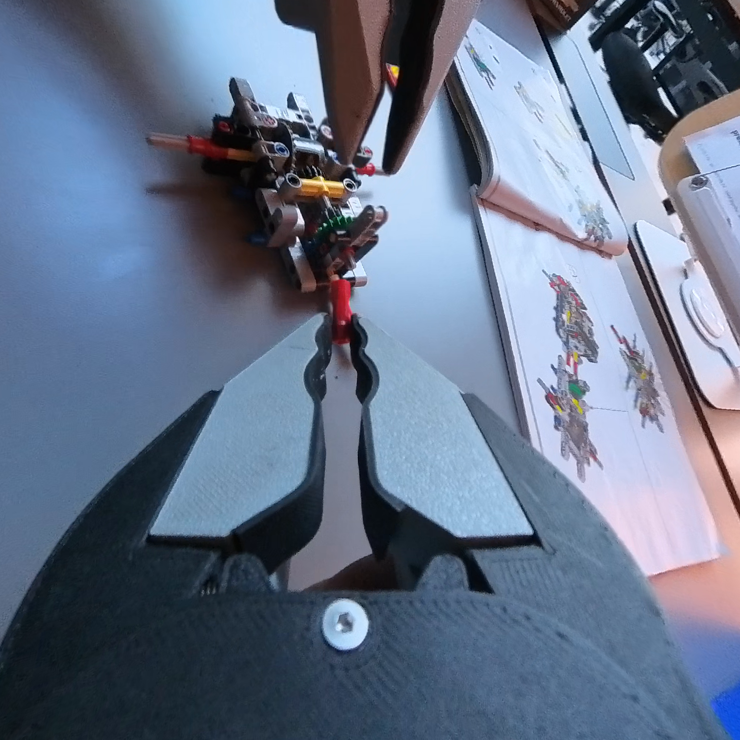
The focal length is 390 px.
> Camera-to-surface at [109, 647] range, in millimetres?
Approx. 47 millimetres
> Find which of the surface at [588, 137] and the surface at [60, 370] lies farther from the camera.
The surface at [588, 137]
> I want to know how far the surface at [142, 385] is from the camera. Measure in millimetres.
Approx. 132 millimetres
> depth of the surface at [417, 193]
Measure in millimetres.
Approx. 259 millimetres
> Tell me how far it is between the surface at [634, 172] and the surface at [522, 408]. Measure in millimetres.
Approx. 494 millimetres
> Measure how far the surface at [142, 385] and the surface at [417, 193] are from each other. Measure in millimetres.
Approx. 209 millimetres
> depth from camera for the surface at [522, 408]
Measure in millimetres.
Approx. 244 millimetres
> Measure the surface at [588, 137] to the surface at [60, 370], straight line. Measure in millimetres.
Approx. 591 millimetres
